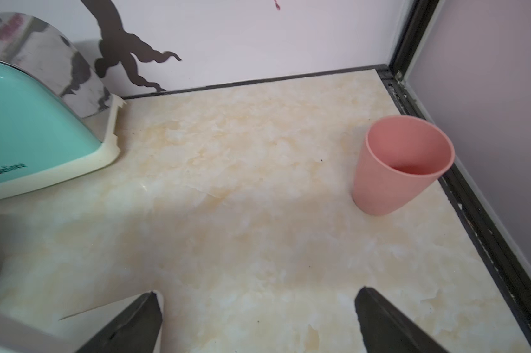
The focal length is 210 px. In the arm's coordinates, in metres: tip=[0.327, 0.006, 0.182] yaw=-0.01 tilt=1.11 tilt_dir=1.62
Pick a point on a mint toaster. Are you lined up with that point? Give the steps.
Mint toaster: at (41, 107)
Going straight down, the gripper lands at: (276, 333)
Offset right in the image ≈ -0.303 m
Offset up in the image ≈ 0.229 m
Image right, in the arm's axes = (cos(yaw), sin(yaw)) = (cos(-0.01), sin(-0.01)) = (1.000, -0.010)
Image up, in the arm's axes = (-sin(yaw), cos(yaw)) = (0.010, 1.000)
Move = offset right × image right + offset up × image up = -0.303 × (1.000, -0.010) + 0.229 × (0.010, 1.000) = (-0.301, 0.232) m
Target = tip + move = (0.327, 0.006) + (-0.301, 0.232) = (0.026, 0.238) m
Distance to move = √((-0.301)² + 0.232²) = 0.380 m
Lined up (within 0.02 m)? 0.380 ≥ 0.02, so no
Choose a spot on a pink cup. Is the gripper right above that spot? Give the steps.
Pink cup: at (406, 156)
Going straight down, the gripper lands at: (276, 333)
Offset right in the image ≈ 0.160 m
Offset up in the image ≈ 0.156 m
Image right, in the arm's axes = (cos(yaw), sin(yaw)) = (cos(-0.01), sin(-0.01)) = (1.000, -0.010)
Image up, in the arm's axes = (-sin(yaw), cos(yaw)) = (0.010, 1.000)
Move = offset right × image right + offset up × image up = 0.160 × (1.000, -0.010) + 0.156 × (0.010, 1.000) = (0.162, 0.154) m
Target = tip + move = (0.327, 0.006) + (0.162, 0.154) = (0.489, 0.160) m
Distance to move = √(0.162² + 0.154²) = 0.224 m
Lined up (within 0.02 m)? 0.224 ≥ 0.02, so no
